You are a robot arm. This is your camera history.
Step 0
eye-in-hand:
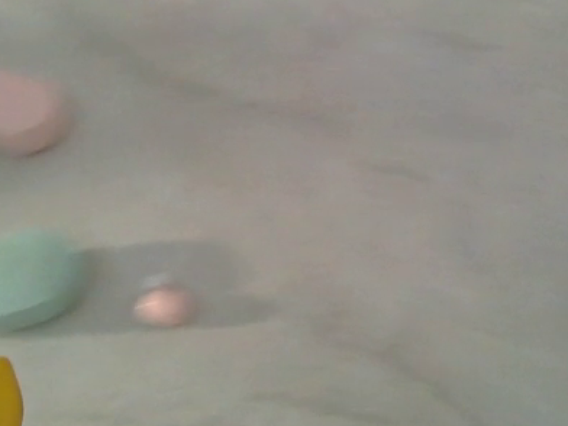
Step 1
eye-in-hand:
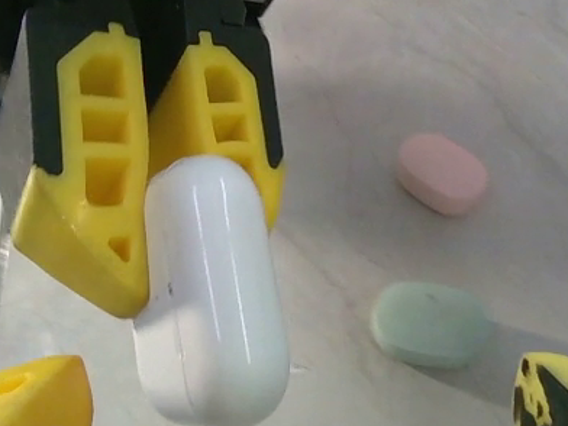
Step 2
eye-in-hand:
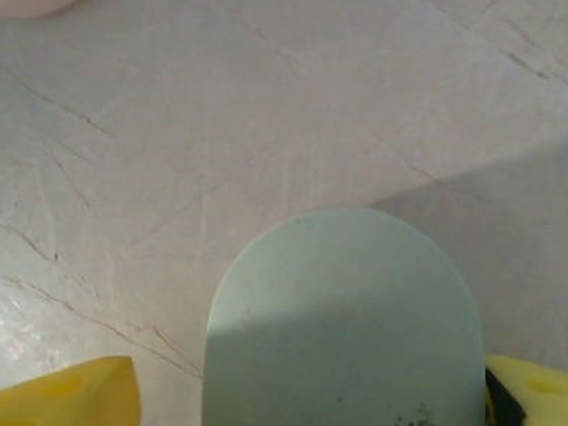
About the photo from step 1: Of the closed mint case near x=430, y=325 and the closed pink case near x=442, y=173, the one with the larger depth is the closed pink case.
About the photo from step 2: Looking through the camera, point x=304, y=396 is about 8.1 cm away.
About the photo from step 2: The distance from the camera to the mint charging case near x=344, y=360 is 8.0 cm.
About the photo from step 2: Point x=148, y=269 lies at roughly 10.9 cm from the camera.
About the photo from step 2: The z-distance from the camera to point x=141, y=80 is 10.9 cm.
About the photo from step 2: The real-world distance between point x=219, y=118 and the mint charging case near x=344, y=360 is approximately 5.1 cm.
